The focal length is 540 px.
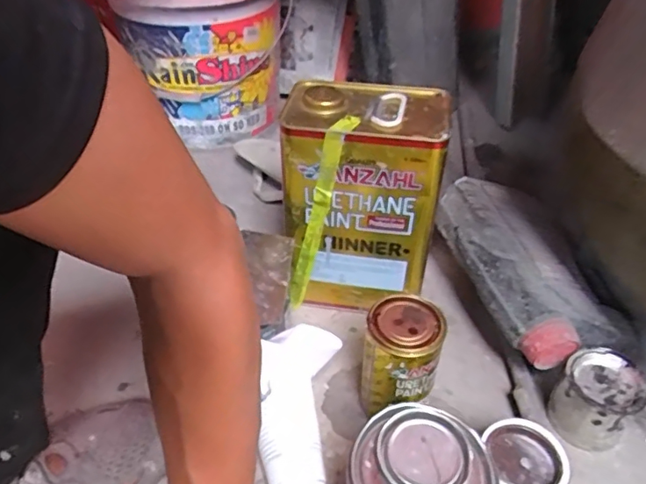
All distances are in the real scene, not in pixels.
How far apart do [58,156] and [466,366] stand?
19.95 inches

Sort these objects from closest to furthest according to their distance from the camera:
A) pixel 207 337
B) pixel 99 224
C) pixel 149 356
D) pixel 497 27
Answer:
pixel 99 224 < pixel 207 337 < pixel 149 356 < pixel 497 27

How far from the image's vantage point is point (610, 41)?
464 millimetres

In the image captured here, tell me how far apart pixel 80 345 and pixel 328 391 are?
0.293 m

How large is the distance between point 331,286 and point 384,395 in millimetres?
171

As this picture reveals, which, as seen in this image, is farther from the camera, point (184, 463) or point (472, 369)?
point (472, 369)

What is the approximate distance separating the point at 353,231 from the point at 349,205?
3.4cm

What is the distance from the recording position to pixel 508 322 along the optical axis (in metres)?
0.551

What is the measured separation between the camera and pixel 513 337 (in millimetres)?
552

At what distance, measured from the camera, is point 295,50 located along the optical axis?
1.024 metres

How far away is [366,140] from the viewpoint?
0.503 meters

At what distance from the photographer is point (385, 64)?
0.835 meters

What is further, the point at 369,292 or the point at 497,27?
the point at 497,27

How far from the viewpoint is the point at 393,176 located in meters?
0.517

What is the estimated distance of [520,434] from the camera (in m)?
0.476

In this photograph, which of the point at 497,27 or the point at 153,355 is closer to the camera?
the point at 153,355

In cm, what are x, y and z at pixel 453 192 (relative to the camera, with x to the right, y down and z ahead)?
(16.0, -6.1, 66.3)

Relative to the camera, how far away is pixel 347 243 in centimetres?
58.7

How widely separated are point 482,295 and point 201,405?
382 mm

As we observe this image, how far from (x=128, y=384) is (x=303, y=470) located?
0.749 feet

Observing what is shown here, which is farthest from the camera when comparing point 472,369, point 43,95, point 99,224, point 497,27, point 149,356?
point 497,27

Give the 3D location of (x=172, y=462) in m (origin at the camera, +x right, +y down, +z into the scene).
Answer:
(-0.090, 0.132, 0.321)

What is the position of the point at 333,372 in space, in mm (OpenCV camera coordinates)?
(12, 144, 594)
